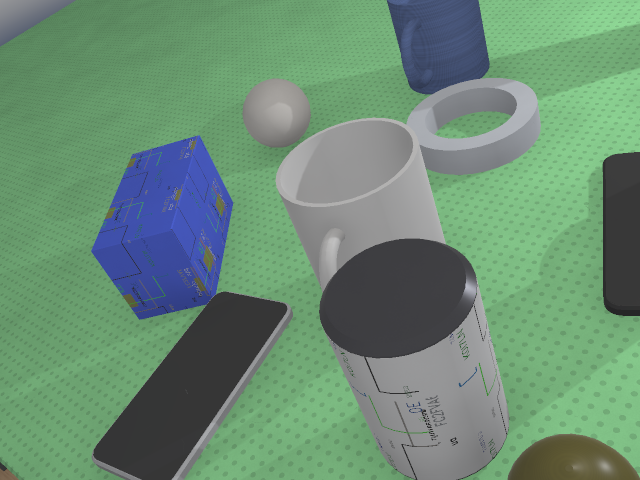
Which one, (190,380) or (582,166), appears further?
(582,166)

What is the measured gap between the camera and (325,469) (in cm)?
37.6

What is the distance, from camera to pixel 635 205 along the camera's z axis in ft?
1.450

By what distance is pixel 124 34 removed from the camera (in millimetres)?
1121

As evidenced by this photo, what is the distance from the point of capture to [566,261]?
1.428ft

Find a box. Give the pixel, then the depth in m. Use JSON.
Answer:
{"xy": [166, 229], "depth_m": 0.473}

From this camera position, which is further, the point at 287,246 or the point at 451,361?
the point at 287,246

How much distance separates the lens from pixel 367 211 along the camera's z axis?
1.229 feet

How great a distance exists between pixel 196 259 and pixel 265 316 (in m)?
0.072

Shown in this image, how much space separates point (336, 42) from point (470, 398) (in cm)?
59.8

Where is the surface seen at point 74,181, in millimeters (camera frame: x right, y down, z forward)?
(-275, -66, 757)

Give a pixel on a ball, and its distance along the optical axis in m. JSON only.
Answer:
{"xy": [276, 113], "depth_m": 0.619}

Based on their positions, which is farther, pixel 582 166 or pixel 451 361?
pixel 582 166

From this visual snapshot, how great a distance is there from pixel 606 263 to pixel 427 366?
0.185 meters

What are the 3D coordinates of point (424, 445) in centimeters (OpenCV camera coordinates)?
(5.0, 9.8, 32.3)

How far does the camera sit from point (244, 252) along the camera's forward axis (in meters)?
0.554

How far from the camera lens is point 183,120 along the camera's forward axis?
788mm

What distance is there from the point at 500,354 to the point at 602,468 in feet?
0.423

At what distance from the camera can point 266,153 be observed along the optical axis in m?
0.666
